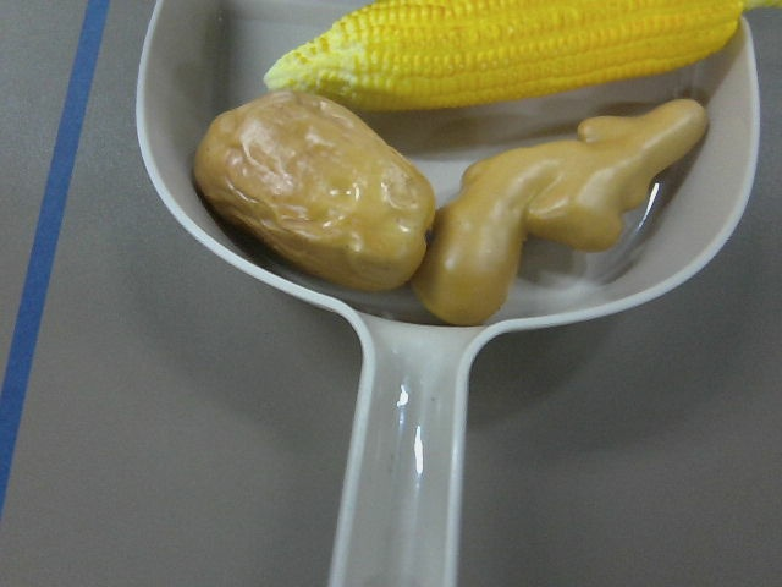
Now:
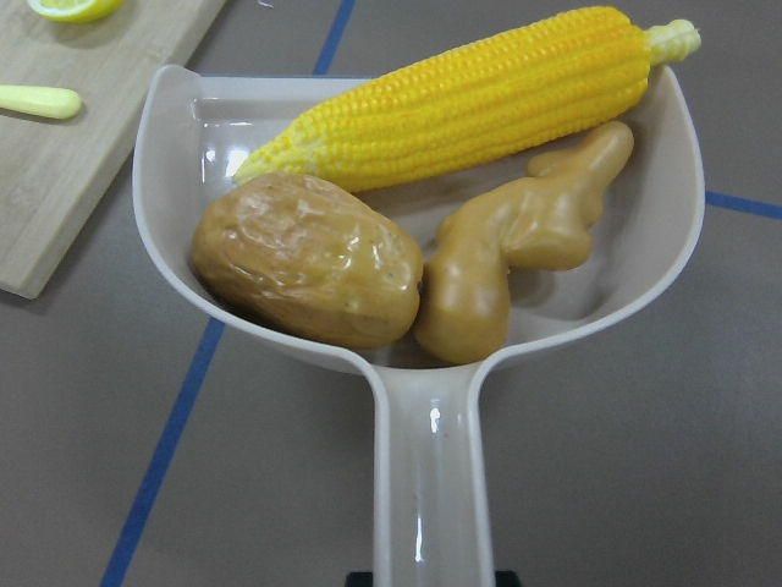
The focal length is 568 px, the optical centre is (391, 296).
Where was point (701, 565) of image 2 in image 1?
[677, 326]
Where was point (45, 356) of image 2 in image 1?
out of view
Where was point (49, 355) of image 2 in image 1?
out of view
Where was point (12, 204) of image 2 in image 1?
out of view
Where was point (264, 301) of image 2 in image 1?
moved
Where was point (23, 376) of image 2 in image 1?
out of view
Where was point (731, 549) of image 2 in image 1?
[710, 301]
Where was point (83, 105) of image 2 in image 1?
out of view
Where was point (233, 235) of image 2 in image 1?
moved
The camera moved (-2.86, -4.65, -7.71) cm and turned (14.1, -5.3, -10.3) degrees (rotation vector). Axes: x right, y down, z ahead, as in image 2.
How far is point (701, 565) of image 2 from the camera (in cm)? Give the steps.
Same point in image 1: (677, 326)
Lens distortion: small
Without the rotation = (677, 326) rotated by (-14.1, 5.3, 10.3) degrees = (741, 539)
Parallax in x = 741 - 701 = 40 px
Pixels from centre = 741 - 391 = 350 px
Depth = (focal length * move right - pixels from centre * move ahead) / parallax = (568 * (-2.86) - 350 * (-7.71)) / 40 = (-1624.48 - (-2698.5)) / 40 = 1074.02 / 40 = 26.9 cm
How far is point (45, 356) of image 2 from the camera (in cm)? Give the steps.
Same point in image 1: out of view, so can't triangulate
Depth ~ 33.6 cm
